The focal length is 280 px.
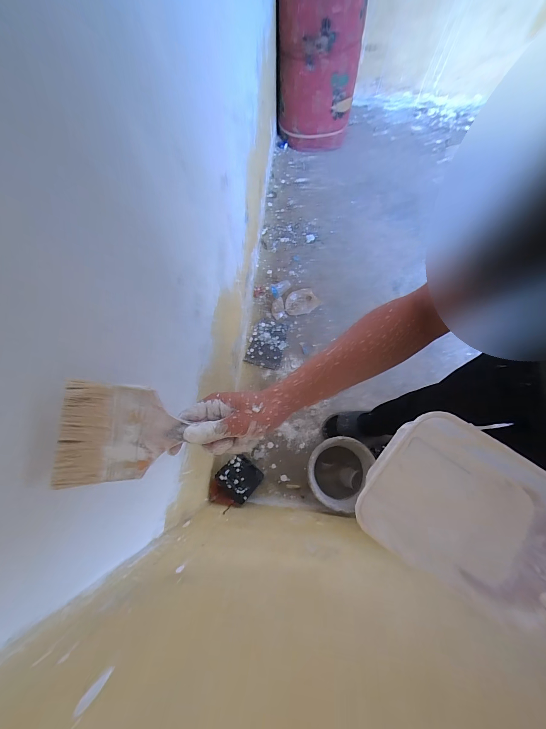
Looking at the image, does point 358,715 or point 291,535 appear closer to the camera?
point 358,715

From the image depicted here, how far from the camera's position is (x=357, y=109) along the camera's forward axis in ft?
5.271

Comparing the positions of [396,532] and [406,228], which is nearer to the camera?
[396,532]

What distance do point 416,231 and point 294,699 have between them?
5.529 ft

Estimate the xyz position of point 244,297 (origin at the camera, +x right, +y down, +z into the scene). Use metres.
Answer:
(-0.119, -0.279, 1.179)

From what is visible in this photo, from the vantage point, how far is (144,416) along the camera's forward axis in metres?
0.286

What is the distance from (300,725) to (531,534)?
0.847 feet

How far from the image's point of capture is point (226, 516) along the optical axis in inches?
29.63

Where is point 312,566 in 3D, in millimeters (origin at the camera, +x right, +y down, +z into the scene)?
(70, 359, 499)

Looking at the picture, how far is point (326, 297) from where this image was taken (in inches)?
51.91

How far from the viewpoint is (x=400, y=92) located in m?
1.576

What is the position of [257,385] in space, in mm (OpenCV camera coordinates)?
(-67, 90, 1239)

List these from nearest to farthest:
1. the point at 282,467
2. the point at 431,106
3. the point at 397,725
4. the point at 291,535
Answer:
the point at 397,725, the point at 291,535, the point at 282,467, the point at 431,106

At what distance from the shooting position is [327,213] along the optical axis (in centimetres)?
147.1

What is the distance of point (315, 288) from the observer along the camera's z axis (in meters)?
1.332

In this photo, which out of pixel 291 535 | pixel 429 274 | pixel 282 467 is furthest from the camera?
pixel 429 274

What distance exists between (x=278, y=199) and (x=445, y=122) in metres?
1.144

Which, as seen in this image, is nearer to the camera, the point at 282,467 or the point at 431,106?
the point at 282,467

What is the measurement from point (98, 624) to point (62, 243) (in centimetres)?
196.1

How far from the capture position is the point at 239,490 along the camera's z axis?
0.873 meters

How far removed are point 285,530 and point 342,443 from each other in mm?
418

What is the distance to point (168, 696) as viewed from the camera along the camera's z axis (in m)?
0.233

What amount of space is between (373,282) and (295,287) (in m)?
0.381
